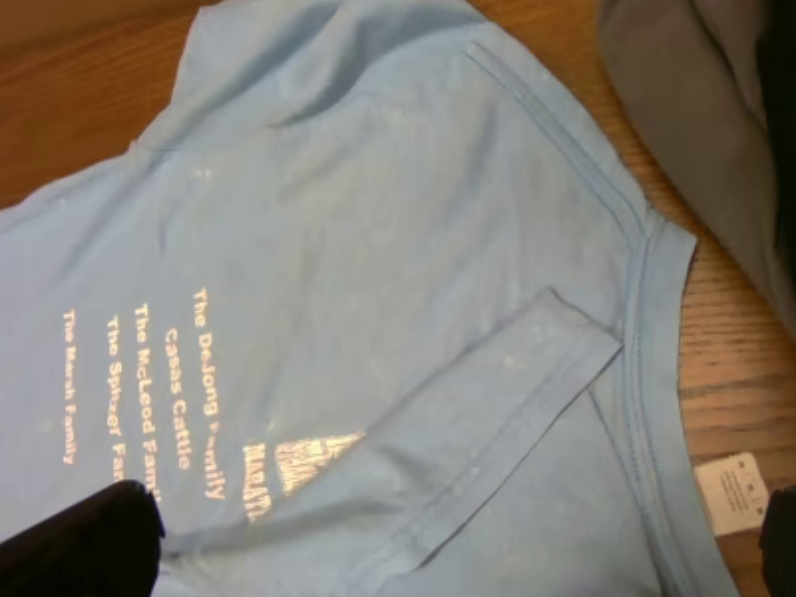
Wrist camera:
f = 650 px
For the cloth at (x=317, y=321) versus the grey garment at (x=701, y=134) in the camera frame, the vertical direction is down.
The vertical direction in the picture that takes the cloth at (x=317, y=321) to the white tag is down.
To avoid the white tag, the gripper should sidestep left.
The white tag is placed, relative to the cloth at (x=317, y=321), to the right in this shot.
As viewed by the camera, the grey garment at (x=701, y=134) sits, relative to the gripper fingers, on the right.
